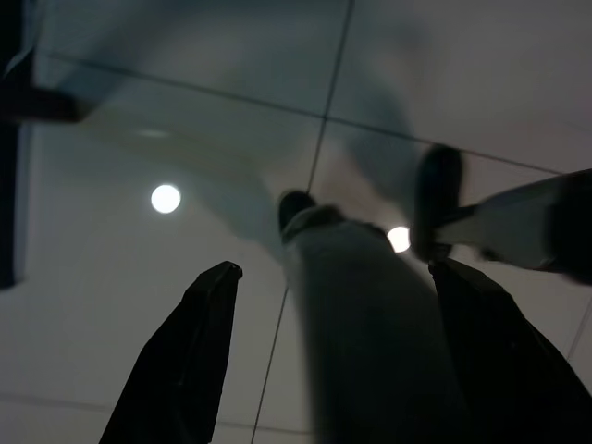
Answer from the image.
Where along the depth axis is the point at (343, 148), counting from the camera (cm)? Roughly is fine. About 59 centimetres from the camera.
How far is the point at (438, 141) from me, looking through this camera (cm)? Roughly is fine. 61 centimetres.
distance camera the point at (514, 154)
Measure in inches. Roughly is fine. The point at (514, 154) sits about 25 inches away.
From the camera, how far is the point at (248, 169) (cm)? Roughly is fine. Around 59 centimetres.
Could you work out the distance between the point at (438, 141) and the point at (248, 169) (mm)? That's roughly 311 millimetres.
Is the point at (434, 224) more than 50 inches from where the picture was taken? nope
